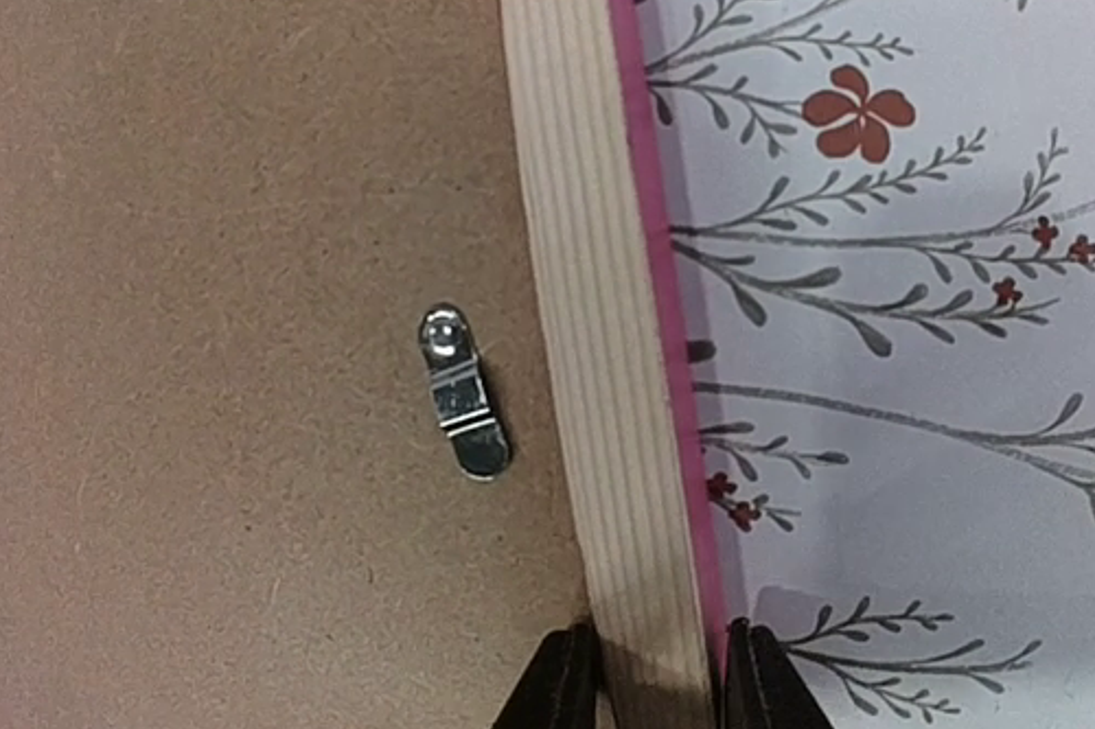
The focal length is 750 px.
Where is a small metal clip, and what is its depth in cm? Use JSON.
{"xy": [465, 414], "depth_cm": 10.0}
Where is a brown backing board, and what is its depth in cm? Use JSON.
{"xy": [233, 583], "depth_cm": 10.7}
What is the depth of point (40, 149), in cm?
11.3
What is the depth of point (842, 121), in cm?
10.1
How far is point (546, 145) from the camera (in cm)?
8.9
